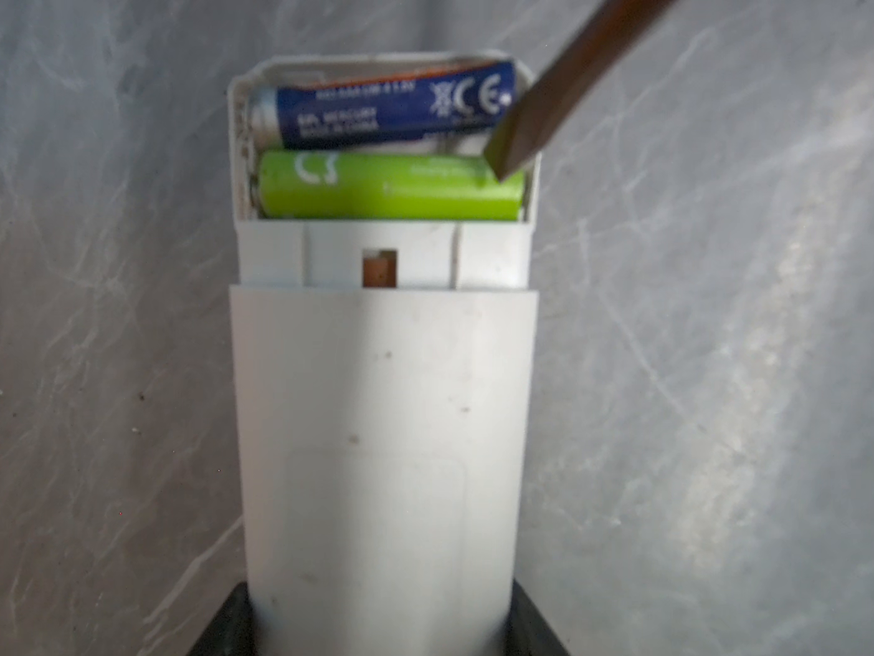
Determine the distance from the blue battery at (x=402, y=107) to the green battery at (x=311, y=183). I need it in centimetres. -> 1.8 cm.
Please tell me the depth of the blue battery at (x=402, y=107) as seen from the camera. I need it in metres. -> 0.066 m.
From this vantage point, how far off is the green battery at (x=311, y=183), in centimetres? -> 6.7 cm.
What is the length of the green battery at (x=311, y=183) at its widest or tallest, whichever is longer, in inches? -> 1.7 in.
